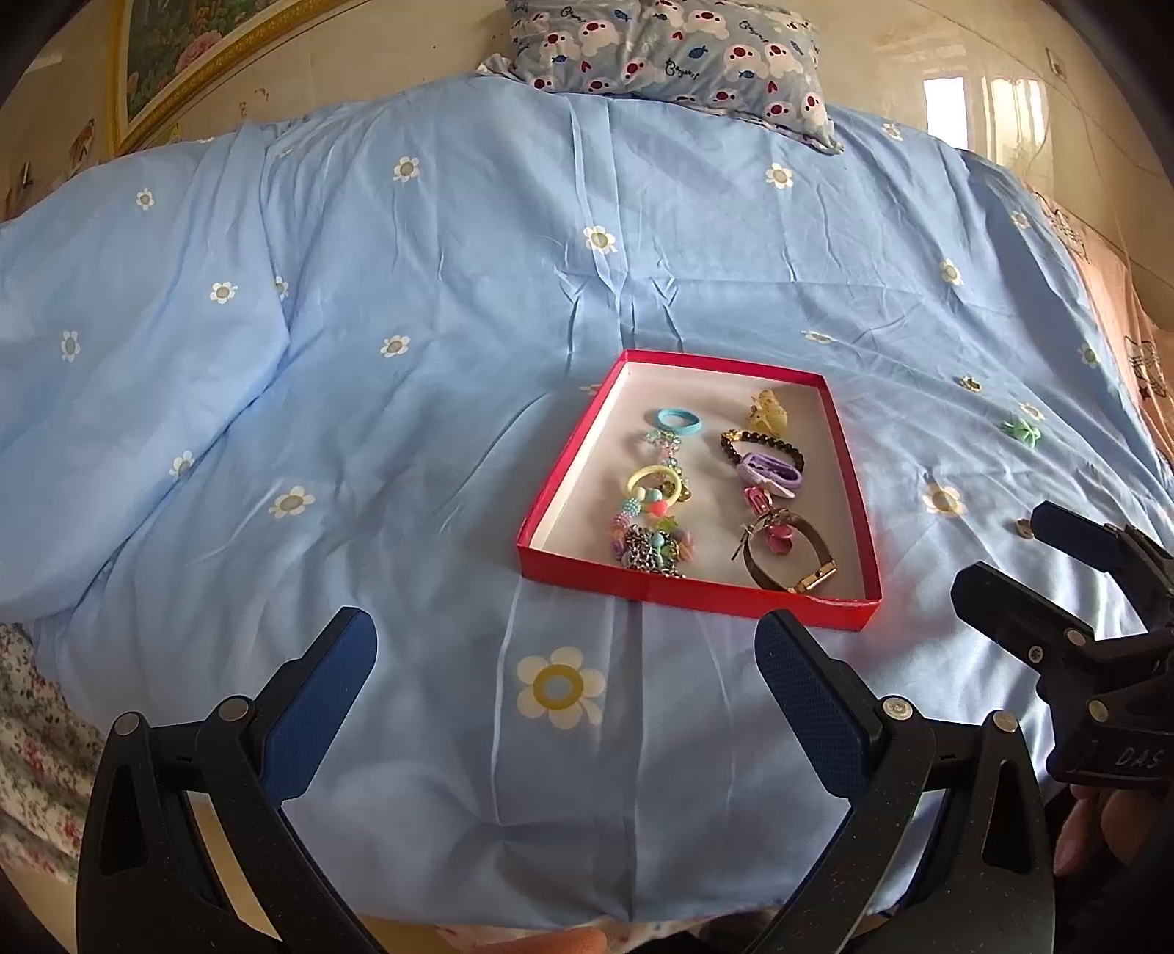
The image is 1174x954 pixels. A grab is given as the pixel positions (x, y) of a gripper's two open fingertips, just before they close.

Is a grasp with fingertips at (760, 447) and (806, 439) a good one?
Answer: No

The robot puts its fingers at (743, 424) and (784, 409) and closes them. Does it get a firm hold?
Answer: Yes

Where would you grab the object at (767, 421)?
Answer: [[748, 393], [787, 443]]

